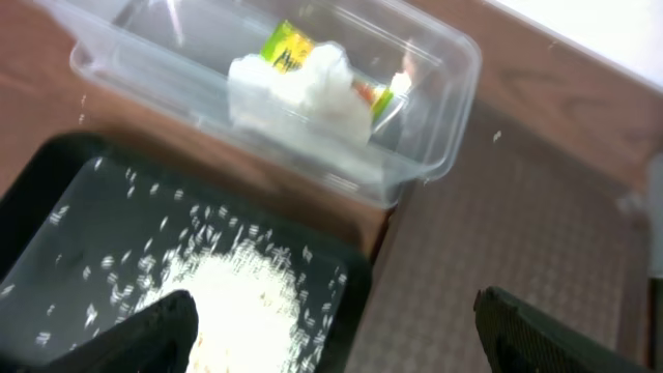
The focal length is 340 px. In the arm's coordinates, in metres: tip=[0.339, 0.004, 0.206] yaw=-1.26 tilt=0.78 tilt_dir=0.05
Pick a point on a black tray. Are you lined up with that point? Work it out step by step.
Black tray: pixel (81, 172)
Going straight down, the gripper lands at: (268, 293)
Gap right in the picture ≈ -0.163 m
Gap up in the picture ≈ 0.095 m
Picture right, in the arm's axes = (cos(yaw), sin(yaw)) = (cos(-1.26), sin(-1.26)) = (0.306, -0.952)
Picture up, in the arm's axes = (-sin(yaw), cos(yaw)) = (0.952, 0.306)
Move = gap right × picture right + gap up × picture up = -0.163 × (0.306, -0.952) + 0.095 × (0.952, 0.306) = (0.041, 0.184) m
Target = tip + move = (0.339, 0.004) + (0.041, 0.184) = (0.380, 0.188) m
Distance to move = √(0.041² + 0.184²) = 0.189 m
Lined up (within 0.02 m)? 0.189 ≥ 0.02, so no
